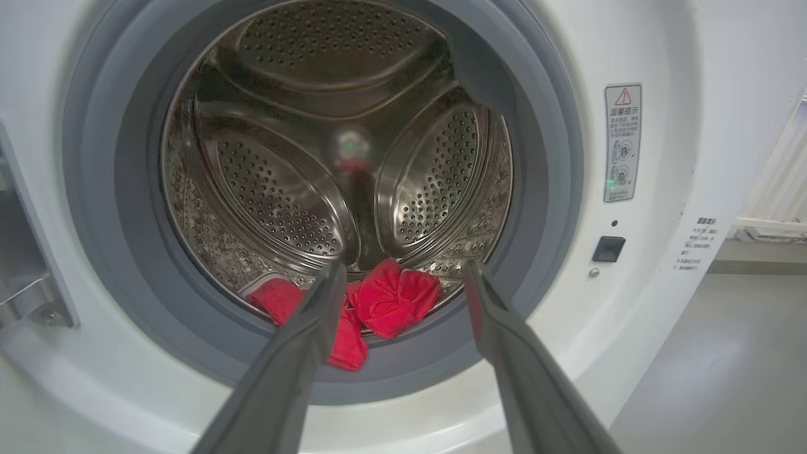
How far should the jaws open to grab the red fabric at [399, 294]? 7.6 cm
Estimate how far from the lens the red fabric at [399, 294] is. 32.3 cm
